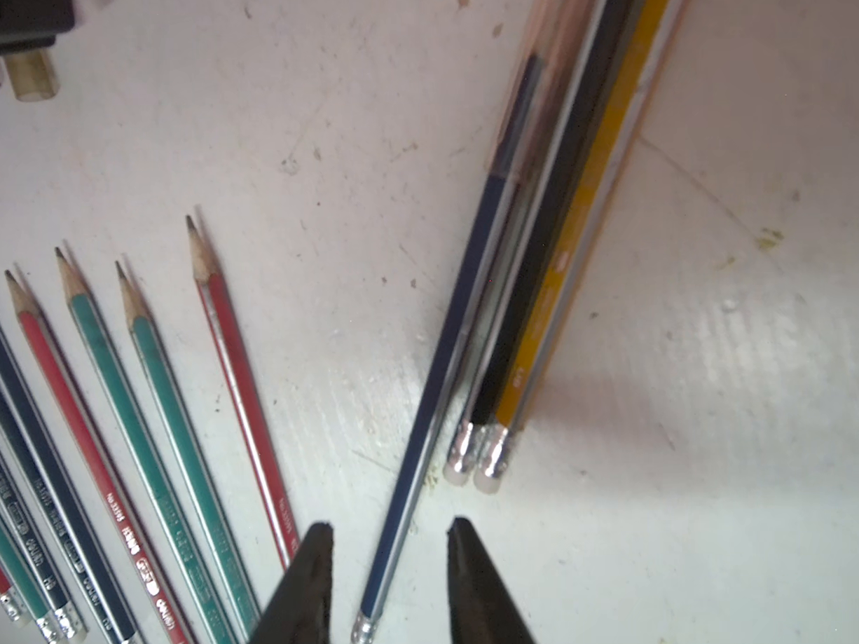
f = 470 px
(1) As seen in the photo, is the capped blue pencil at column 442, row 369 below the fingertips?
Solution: no
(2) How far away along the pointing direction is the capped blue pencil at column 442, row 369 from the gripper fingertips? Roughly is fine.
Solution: 35 millimeters
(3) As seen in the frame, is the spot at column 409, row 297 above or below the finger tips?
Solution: above
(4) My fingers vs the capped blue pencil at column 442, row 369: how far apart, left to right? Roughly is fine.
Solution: 11 millimeters right
